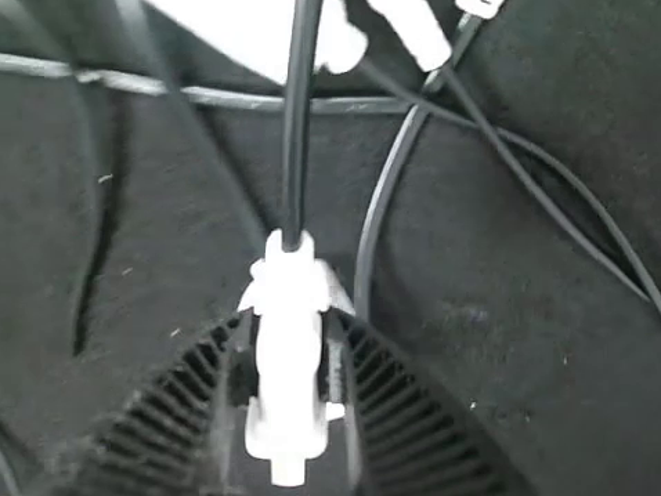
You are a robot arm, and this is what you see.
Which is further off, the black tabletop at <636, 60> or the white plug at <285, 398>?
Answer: The black tabletop.
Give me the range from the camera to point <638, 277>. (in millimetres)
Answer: Approx. 190 millimetres.
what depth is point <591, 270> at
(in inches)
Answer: Approx. 7.5 inches.
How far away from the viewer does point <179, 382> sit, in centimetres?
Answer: Approx. 10.7 centimetres.
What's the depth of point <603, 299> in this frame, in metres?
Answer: Approx. 0.196 metres.
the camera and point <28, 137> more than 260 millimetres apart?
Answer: No.
